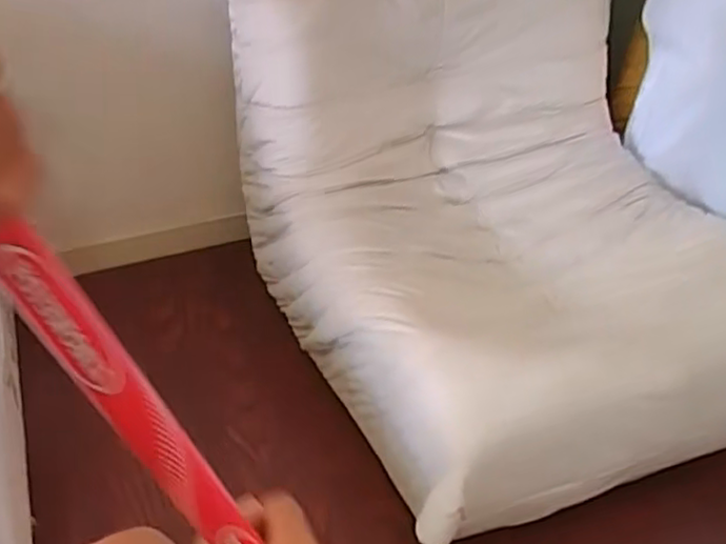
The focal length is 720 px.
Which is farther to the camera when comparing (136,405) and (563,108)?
(563,108)

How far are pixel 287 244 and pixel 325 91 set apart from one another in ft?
1.06

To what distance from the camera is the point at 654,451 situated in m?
1.12

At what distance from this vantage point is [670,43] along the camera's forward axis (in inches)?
62.83

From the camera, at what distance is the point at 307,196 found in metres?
1.43

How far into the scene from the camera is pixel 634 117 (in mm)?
1690

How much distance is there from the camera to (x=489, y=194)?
1.60m

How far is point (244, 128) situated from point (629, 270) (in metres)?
0.77

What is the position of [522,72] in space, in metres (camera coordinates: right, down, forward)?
(0.318, -0.417, 1.623)

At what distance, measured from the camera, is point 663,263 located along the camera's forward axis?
4.567 ft

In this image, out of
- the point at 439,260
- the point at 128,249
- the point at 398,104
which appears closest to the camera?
the point at 439,260

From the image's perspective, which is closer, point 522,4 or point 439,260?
point 439,260

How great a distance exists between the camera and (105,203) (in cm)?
184.4

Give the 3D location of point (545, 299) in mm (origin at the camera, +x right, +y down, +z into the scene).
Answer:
(305, 50, 1339)

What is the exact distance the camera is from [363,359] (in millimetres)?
1174

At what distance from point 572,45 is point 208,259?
37.54 inches

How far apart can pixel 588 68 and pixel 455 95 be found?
30.6 cm

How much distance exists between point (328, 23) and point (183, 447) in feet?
4.01

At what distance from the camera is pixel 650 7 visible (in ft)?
5.14

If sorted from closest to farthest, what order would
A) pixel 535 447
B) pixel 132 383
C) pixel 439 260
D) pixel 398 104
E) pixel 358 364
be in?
1. pixel 132 383
2. pixel 535 447
3. pixel 358 364
4. pixel 439 260
5. pixel 398 104

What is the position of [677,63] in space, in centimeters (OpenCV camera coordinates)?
(60.8, -41.4, 161.0)

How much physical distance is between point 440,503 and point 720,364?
1.440 feet
